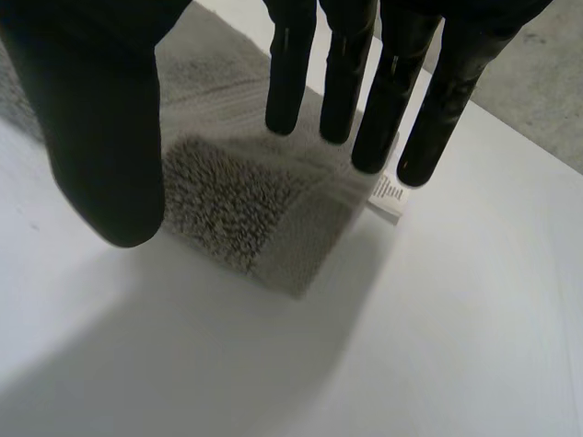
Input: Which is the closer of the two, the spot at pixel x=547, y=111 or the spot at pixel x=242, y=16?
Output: The spot at pixel x=242, y=16 is closer.
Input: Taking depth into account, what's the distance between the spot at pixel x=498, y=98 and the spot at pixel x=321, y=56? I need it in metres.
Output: Around 0.307 m.
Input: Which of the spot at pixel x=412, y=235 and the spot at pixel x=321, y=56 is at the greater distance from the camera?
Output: Farther: the spot at pixel x=321, y=56
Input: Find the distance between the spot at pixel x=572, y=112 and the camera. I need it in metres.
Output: The camera is 0.511 m from the spot at pixel x=572, y=112.
